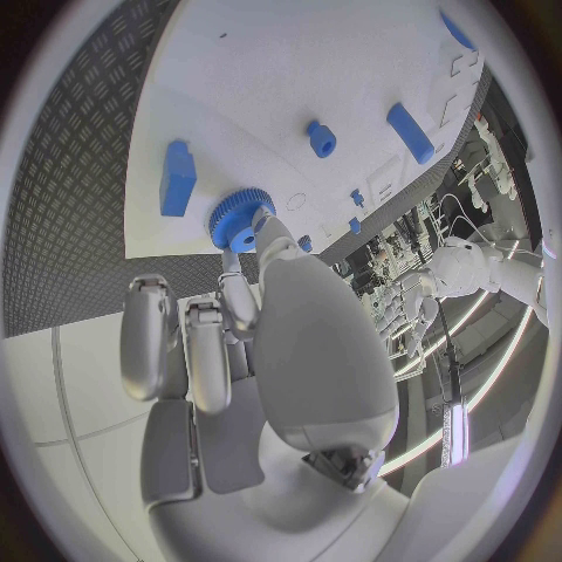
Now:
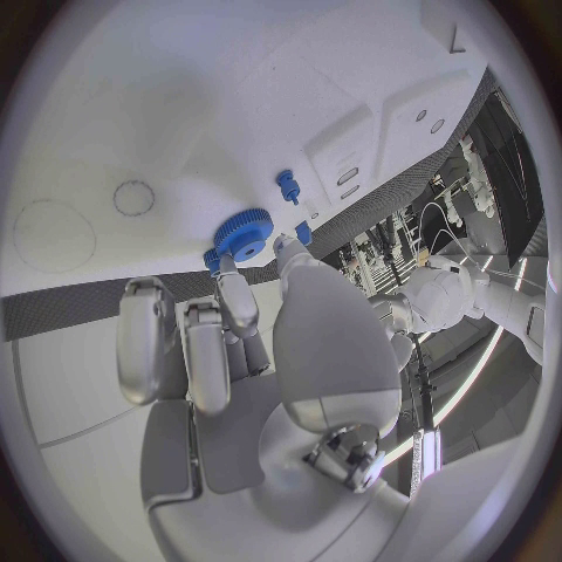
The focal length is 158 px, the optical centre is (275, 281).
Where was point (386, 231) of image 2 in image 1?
[412, 221]
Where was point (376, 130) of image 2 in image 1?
[401, 162]
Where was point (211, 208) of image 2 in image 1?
[319, 210]
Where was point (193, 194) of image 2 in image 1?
[317, 202]
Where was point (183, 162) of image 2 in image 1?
[323, 187]
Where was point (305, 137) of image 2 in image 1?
[368, 174]
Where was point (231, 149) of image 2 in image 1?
[341, 182]
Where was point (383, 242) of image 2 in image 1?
[410, 232]
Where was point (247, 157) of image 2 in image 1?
[344, 185]
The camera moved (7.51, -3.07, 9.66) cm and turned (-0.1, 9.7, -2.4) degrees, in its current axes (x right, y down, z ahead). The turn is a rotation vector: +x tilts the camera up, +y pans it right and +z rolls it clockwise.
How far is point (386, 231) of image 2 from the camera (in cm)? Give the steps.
Match in image 1: (412, 221)
Lens distortion: too large to triangulate
Depth ≈ 63.0 cm
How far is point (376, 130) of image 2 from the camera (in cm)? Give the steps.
Match in image 1: (401, 162)
Lens distortion: too large to triangulate
Depth ≈ 9.1 cm
